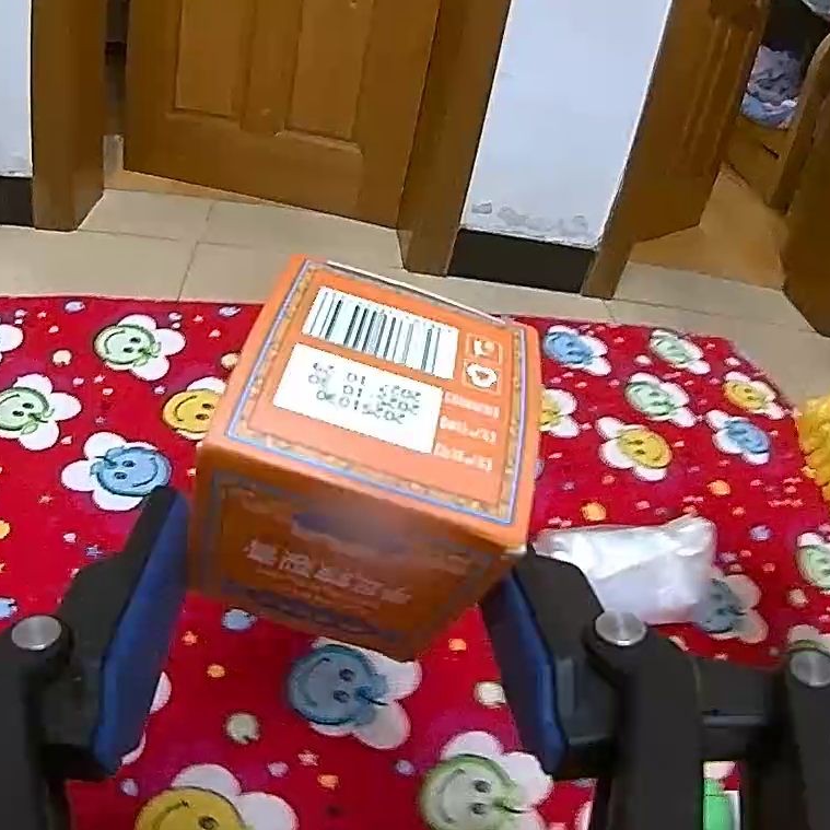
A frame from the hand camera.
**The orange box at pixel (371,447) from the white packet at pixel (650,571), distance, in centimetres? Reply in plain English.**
Straight-line distance, the orange box at pixel (371,447) to the white packet at pixel (650,571): 15.4 centimetres.

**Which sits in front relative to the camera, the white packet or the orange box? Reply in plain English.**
Between the white packet and the orange box, the lens is nearest to the orange box.

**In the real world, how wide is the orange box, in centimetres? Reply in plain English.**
The breadth of the orange box is about 4.4 centimetres.

